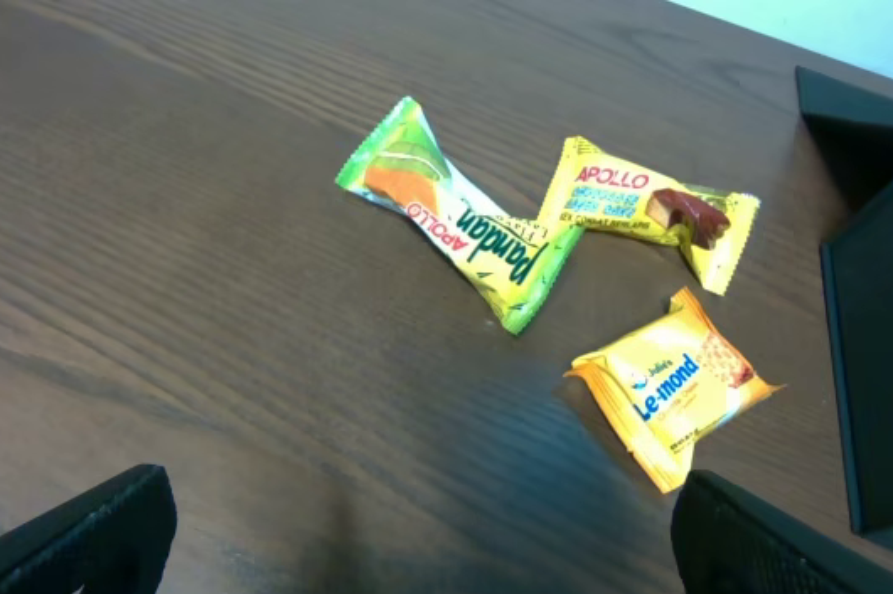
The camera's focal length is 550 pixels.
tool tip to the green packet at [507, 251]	16.1 centimetres.
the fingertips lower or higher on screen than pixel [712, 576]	Higher.
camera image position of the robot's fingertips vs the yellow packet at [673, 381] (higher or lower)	Lower.
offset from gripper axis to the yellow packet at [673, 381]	Right 10.1 centimetres, down 5.2 centimetres.
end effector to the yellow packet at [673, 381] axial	11.2 centimetres.
